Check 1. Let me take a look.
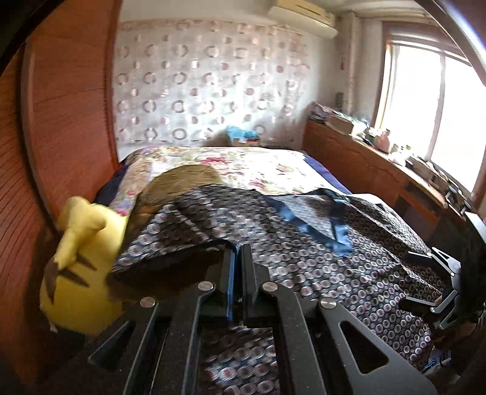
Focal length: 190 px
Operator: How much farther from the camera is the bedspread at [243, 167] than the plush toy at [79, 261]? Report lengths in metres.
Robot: About 0.80 meters.
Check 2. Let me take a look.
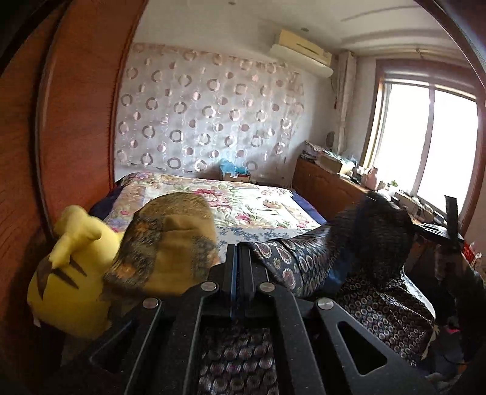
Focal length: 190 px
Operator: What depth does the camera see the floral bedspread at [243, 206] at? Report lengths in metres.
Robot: About 1.13 meters.
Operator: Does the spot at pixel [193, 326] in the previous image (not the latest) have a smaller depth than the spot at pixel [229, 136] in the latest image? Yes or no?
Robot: Yes.
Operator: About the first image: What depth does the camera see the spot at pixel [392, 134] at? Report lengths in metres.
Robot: About 1.27 meters.
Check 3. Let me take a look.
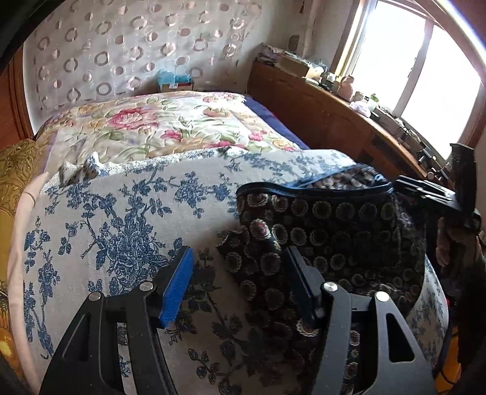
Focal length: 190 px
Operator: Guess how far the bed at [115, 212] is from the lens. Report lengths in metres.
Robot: About 0.14 meters.
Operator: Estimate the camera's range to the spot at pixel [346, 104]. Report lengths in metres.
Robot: About 1.09 meters.
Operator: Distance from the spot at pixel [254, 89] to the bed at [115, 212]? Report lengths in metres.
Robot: About 1.97 meters.
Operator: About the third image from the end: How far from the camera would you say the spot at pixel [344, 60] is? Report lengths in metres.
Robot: About 1.42 meters.
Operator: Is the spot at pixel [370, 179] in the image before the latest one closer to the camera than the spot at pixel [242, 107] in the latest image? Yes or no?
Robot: No.
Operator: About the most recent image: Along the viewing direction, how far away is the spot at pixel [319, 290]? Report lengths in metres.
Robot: About 0.07 meters.
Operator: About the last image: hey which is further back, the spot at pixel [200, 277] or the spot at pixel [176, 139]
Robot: The spot at pixel [176, 139].
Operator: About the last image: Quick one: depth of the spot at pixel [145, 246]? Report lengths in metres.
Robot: About 0.13 meters.
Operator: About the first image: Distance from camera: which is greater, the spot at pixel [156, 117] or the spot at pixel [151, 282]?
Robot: The spot at pixel [156, 117].
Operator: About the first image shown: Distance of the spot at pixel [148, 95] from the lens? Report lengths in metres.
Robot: About 1.45 meters.
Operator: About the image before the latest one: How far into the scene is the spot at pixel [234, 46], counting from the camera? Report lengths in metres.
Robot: About 1.46 meters.
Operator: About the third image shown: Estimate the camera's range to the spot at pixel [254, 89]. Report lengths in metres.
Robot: About 1.67 meters.
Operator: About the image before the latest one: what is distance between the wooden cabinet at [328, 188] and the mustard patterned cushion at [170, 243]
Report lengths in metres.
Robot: About 1.84 meters.
